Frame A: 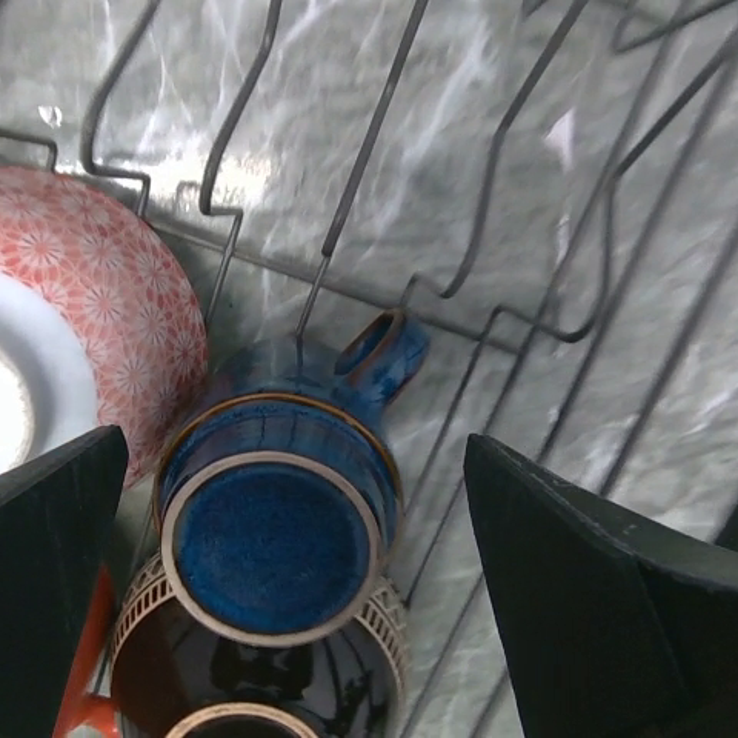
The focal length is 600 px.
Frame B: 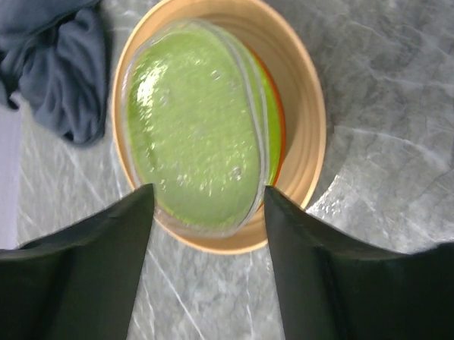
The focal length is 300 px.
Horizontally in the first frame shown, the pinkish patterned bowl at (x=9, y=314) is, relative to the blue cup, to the left.
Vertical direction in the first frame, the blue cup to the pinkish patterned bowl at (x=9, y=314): up.
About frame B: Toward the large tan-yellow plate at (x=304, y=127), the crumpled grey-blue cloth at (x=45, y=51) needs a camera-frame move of 24 centimetres right, 9 centimetres down and 12 centimetres back.
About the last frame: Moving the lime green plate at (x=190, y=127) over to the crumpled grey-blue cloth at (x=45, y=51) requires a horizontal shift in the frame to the left.
